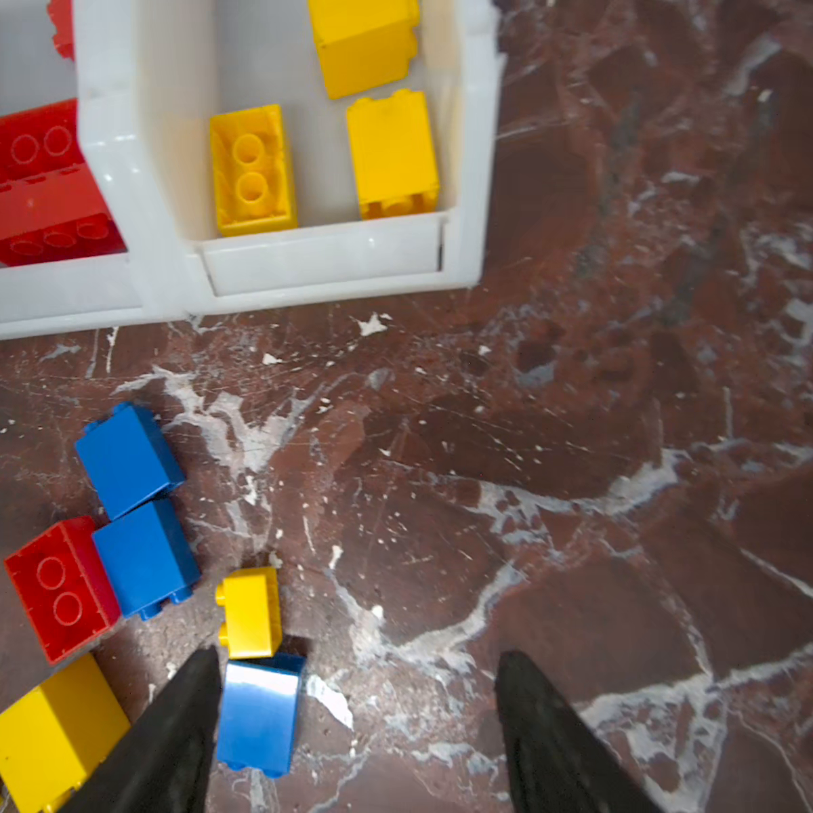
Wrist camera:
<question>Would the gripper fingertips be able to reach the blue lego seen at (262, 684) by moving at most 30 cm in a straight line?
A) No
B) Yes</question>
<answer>B</answer>
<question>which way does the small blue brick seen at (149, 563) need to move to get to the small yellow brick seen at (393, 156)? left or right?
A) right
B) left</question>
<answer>A</answer>
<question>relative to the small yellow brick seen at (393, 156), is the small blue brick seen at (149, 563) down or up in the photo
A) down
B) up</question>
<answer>A</answer>
